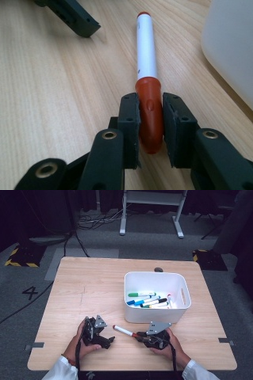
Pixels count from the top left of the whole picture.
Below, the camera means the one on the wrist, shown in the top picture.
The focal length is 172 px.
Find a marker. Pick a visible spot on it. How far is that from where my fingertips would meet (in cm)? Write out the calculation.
Where the fingertips would meet: at (149, 108), depth ~ 11.2 cm
Marker: at (147, 59), depth ~ 12.2 cm
Forward = object depth - fingertip depth = 12.2 - 11.2 = 1.0 cm
Right of the fingertips ~ 0.0 cm
Down from the fingertips ~ -3.4 cm
Distance = sqrt(forward**2 + right**2 + down**2) = sqrt(1.0**2 + 0.0**2 + (-3.4)**2) = 3.5 cm
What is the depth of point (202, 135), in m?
0.07
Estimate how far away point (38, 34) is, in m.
0.17
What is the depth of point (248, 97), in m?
0.11
